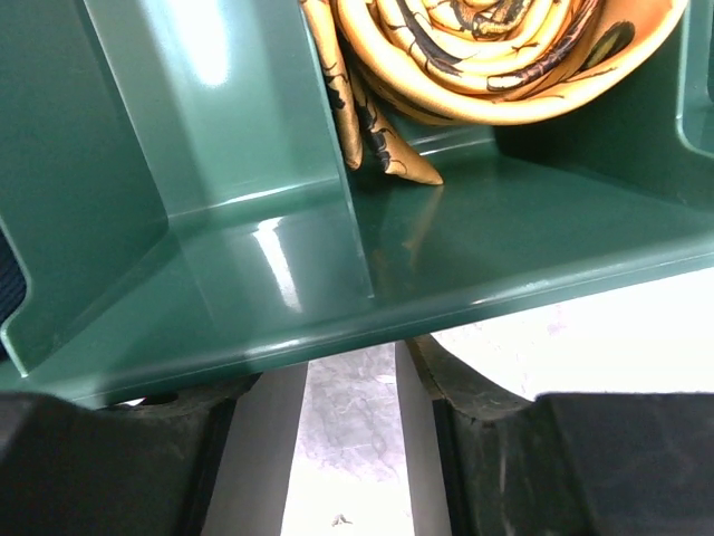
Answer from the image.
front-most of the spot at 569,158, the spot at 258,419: The spot at 258,419.
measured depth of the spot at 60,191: 93mm.
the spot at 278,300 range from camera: 84mm.
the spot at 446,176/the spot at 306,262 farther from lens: The spot at 446,176.
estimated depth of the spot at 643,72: 82mm.
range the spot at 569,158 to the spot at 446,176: 32mm.
